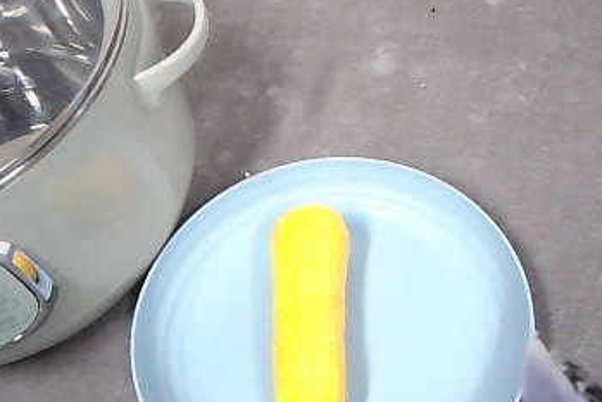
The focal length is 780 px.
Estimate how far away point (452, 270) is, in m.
0.410
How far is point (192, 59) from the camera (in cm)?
38.2
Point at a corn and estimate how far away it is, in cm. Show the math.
Position in the image: (314, 326)
Edges: (273, 332), (345, 332)
Span in pixels = 345 − 273 = 72 px
Real span ≈ 3.5 cm
Depth = focal length × real span ÷ span in pixels = 780 × 3.5 ÷ 72 = 37.9 cm
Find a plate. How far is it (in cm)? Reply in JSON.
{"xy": [454, 330], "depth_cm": 39.2}
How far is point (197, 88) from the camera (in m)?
0.539
